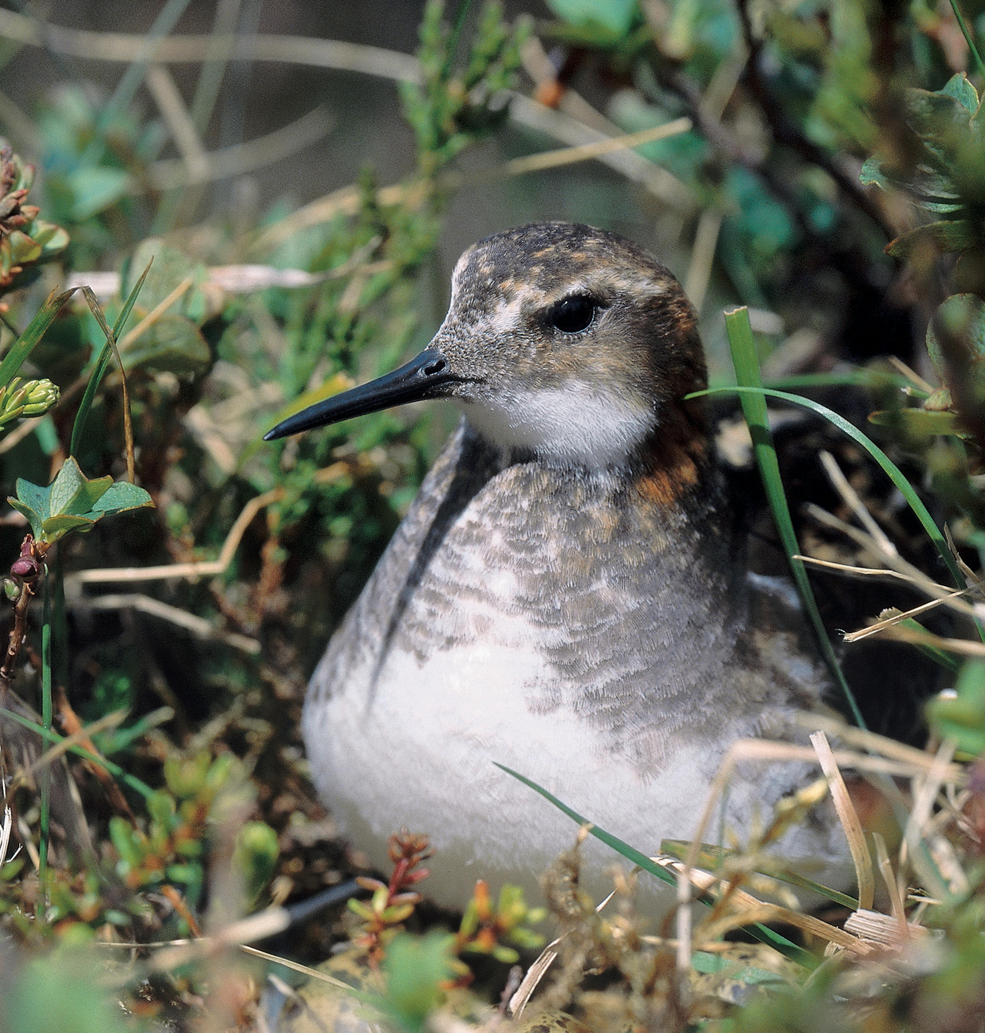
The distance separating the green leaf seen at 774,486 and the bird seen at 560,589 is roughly 2.2 centimetres.
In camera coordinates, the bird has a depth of 15.4 centimetres.
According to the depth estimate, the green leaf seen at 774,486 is 15.2 centimetres from the camera.
